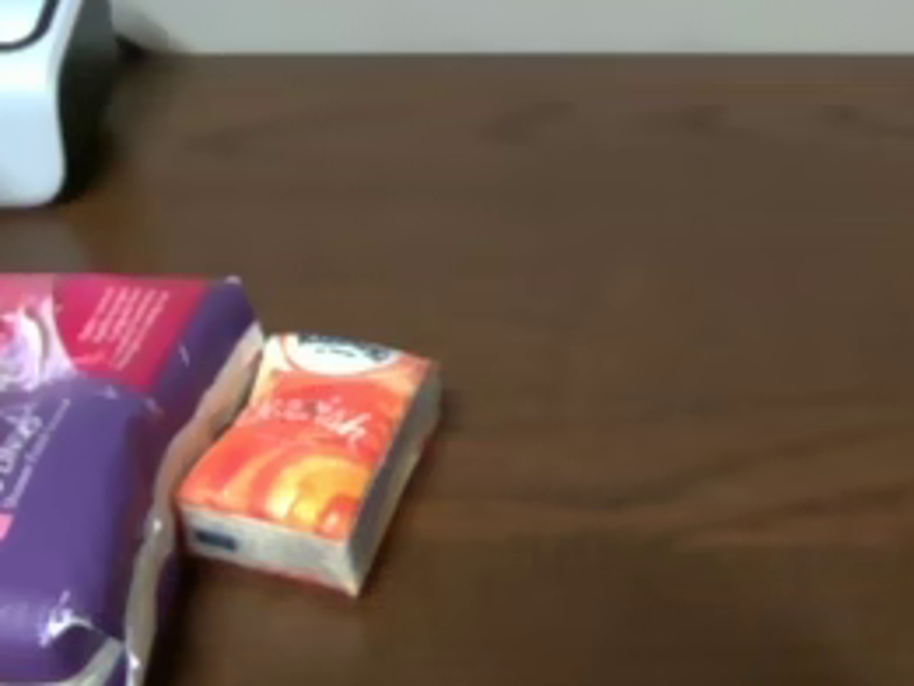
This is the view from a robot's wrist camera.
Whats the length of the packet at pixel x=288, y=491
around 6.7 cm
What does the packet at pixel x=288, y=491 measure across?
I'd say 4.8 cm.
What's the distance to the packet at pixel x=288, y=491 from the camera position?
28.8 cm, roughly.
